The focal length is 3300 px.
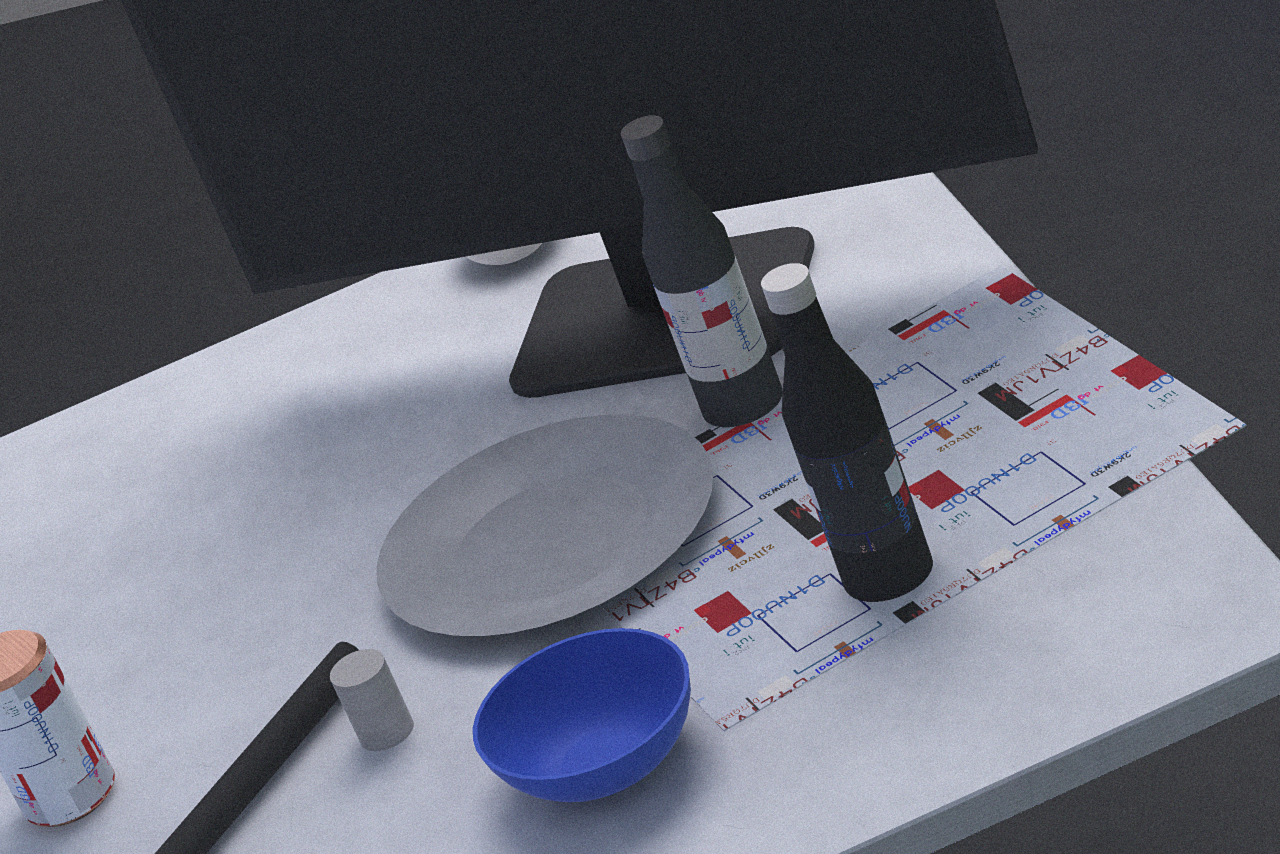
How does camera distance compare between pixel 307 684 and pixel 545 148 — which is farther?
pixel 545 148

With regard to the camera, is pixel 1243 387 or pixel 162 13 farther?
pixel 1243 387

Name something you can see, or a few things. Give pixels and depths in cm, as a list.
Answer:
- monitor (538,143): 240.9 cm
- plate (544,525): 229.2 cm

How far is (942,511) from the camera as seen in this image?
216.1 centimetres

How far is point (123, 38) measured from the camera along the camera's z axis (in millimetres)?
5215

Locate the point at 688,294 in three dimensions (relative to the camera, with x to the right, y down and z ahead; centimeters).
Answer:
(3.3, -9.1, 226.6)

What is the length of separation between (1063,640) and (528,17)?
635mm

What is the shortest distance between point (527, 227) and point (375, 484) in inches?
8.77

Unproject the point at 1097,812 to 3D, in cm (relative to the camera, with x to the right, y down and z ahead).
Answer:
(41.5, 34.9, 299.4)

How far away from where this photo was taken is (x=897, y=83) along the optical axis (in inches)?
91.44

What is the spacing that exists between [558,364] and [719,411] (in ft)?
0.595

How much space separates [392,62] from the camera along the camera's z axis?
94.15 inches

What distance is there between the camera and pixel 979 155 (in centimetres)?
234.5

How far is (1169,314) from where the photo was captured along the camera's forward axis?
142.66 inches

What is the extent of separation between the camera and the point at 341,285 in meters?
4.298

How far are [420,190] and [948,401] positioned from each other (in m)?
0.448

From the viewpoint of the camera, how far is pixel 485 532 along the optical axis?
2308 mm

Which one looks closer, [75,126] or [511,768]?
[511,768]
